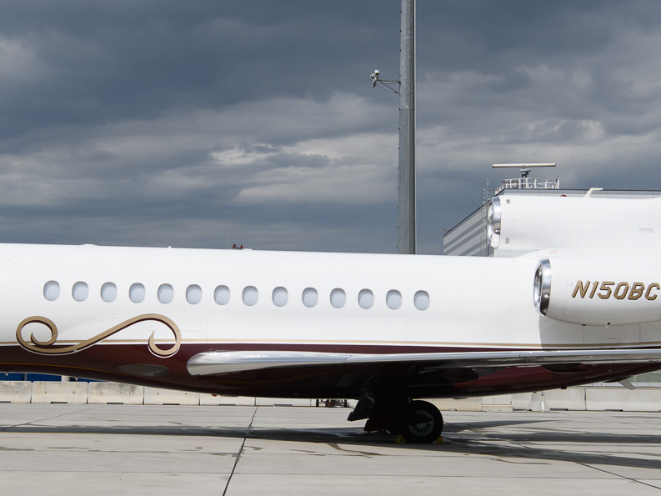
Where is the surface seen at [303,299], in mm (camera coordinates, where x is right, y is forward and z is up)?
(-467, 15802, -934)

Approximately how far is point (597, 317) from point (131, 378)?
8447 mm

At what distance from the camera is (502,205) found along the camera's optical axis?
1695 cm

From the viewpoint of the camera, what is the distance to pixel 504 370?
1581 cm

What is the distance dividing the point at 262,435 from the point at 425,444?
3.21 metres

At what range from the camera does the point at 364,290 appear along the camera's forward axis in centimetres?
1597

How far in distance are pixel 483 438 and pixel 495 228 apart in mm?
4221

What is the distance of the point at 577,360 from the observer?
1405 centimetres

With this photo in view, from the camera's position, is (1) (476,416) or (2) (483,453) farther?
(1) (476,416)

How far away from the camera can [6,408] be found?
86.9 ft

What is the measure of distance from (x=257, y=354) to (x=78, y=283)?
3363mm

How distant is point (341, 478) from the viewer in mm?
10699

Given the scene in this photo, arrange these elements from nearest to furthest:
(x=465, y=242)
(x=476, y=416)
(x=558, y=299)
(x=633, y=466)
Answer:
(x=633, y=466)
(x=558, y=299)
(x=476, y=416)
(x=465, y=242)

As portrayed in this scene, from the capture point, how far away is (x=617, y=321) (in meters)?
15.8

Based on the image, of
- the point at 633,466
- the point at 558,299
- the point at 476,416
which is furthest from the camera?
the point at 476,416

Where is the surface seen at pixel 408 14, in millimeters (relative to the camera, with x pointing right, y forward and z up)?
(2224, 25403, 6600)

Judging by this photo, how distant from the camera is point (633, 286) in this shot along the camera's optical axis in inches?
615

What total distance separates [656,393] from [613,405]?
61.6 inches

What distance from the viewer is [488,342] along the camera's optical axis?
1600cm

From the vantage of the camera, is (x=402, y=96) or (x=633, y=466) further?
(x=402, y=96)

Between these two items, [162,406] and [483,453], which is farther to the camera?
[162,406]

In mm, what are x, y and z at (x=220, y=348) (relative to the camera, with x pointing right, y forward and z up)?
(-1909, 15448, -1756)

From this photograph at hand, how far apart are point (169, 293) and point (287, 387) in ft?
8.71
